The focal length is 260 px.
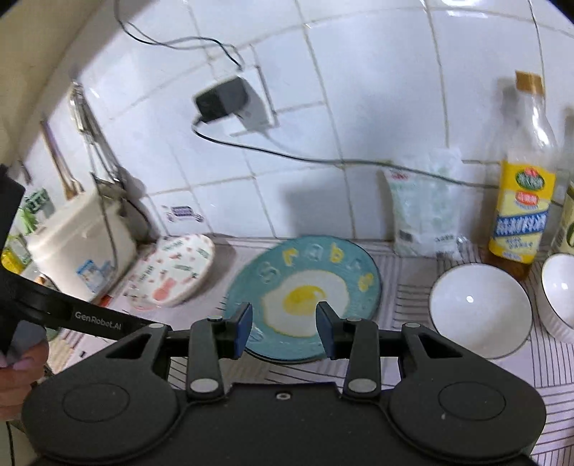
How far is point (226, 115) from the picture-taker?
28.2 centimetres

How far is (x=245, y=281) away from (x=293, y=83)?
273 mm

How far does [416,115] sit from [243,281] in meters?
0.314

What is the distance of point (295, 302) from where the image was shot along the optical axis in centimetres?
34.1

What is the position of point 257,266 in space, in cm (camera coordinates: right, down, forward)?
(-3.5, 2.3, 38.1)

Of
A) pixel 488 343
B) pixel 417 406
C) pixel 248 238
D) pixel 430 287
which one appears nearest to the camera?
pixel 417 406

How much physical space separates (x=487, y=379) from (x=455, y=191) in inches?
11.35

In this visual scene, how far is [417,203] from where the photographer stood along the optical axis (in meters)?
0.291

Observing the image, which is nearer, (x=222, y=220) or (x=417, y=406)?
(x=417, y=406)

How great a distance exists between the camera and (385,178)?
0.335m

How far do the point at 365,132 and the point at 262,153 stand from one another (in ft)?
0.507

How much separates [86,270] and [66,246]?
0.230 ft

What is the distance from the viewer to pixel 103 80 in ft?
1.210

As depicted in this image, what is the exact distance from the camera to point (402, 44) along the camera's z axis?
0.210 m

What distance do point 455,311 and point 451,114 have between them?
0.756ft

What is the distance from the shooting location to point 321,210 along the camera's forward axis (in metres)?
0.412

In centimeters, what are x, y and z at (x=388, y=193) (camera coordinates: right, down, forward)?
(14.9, -7.9, 34.7)

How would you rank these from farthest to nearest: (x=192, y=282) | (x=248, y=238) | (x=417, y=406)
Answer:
(x=248, y=238)
(x=192, y=282)
(x=417, y=406)

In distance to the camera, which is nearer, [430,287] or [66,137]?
[430,287]

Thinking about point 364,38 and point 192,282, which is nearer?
point 364,38

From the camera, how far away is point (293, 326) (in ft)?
1.037

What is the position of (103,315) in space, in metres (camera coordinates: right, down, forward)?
(-0.138, 0.051, 0.169)

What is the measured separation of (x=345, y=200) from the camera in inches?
15.11
